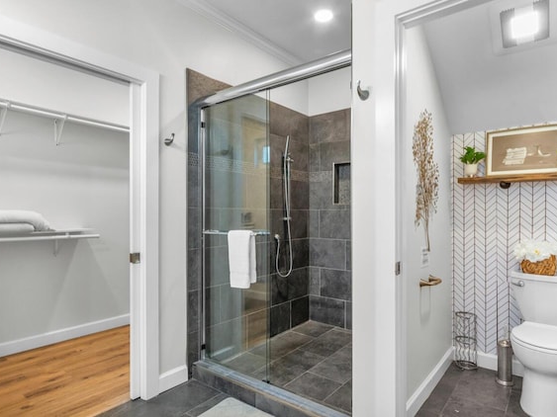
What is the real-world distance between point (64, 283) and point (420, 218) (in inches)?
125

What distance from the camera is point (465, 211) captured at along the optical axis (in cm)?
277

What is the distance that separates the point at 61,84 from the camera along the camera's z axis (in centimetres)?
323

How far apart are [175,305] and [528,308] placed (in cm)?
243

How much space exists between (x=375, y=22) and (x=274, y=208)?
155 centimetres

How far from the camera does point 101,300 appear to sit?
3548mm

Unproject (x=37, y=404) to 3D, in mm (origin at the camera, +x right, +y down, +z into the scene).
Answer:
(-1487, 1211, 2156)

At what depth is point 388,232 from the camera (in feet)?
5.27

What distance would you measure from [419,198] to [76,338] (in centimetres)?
331

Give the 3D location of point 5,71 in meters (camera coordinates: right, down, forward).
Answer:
(-2.24, -1.12, 2.88)

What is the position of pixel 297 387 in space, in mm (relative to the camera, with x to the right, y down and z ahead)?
(122, 1160, 2222)

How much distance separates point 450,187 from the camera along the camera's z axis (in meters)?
2.79

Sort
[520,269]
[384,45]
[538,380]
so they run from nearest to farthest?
[384,45], [538,380], [520,269]

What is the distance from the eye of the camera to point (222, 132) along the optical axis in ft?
8.21

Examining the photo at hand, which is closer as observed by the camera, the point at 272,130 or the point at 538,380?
the point at 538,380

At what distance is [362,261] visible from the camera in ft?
5.50

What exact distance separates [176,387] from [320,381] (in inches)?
38.5

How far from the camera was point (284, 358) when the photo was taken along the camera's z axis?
2720mm

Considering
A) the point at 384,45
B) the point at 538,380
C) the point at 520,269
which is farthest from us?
the point at 520,269

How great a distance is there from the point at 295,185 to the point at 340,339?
1491mm

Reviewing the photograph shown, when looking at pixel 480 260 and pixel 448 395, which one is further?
pixel 480 260

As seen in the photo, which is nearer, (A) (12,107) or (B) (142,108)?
(B) (142,108)

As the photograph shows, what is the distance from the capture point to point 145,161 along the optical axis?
87.8 inches
